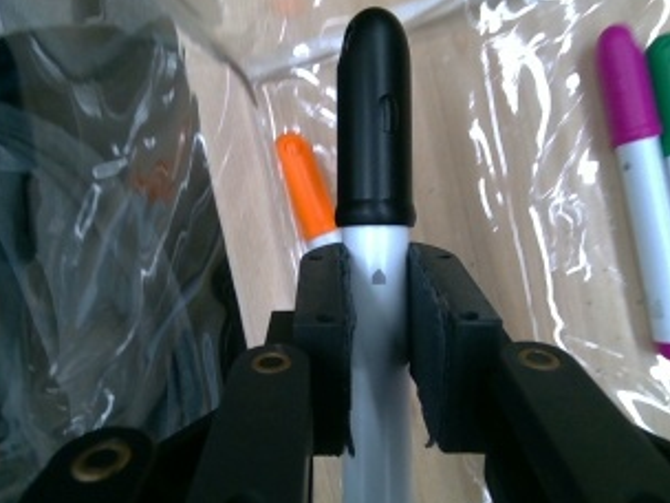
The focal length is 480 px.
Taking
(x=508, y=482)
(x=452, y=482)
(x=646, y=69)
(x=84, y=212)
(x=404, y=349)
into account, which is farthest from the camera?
(x=84, y=212)

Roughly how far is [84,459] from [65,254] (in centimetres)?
22.8

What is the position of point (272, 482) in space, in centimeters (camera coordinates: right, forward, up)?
(-0.7, 5.1, -2.5)

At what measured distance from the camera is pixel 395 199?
0.112 meters

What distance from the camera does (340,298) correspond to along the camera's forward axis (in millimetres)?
86

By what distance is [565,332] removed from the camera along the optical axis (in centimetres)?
20.3

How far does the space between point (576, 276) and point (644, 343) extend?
0.039 metres

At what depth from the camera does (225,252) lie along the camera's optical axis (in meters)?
0.229

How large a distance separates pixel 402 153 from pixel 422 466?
0.514 ft

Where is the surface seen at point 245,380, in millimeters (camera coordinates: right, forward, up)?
(-13, 69, -18)

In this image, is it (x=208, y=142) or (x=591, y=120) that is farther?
(x=208, y=142)

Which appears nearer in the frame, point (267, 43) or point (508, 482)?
point (508, 482)

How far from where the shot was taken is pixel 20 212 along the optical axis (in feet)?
0.832

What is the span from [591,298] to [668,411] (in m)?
0.056

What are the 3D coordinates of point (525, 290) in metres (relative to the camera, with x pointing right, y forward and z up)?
(0.082, 0.205, -0.017)

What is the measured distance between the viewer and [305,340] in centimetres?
7.8

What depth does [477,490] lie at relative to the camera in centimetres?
21.1

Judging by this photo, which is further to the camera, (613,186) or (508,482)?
(613,186)

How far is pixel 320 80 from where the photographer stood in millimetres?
214

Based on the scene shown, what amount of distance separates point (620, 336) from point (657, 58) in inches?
4.41

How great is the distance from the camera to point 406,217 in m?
0.115

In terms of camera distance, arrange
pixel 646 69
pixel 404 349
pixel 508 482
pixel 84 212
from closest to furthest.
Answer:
pixel 508 482 → pixel 404 349 → pixel 646 69 → pixel 84 212
